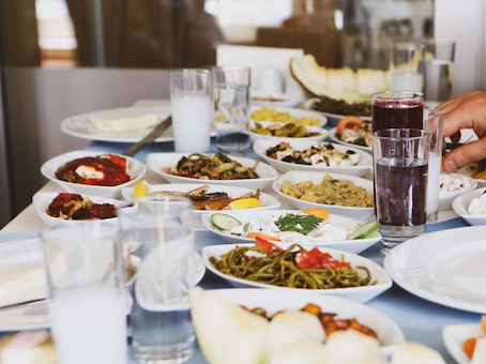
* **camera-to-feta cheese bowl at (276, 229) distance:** 1.42 meters.
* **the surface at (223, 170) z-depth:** 1.75 meters.
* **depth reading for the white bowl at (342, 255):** 1.31 meters.
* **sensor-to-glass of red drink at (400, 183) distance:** 1.39 meters.
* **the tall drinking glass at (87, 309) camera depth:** 1.03 meters.
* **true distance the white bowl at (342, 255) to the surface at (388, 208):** 0.11 meters.
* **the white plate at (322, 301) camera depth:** 1.17 meters.
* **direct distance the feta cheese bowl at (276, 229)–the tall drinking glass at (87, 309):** 0.42 meters.
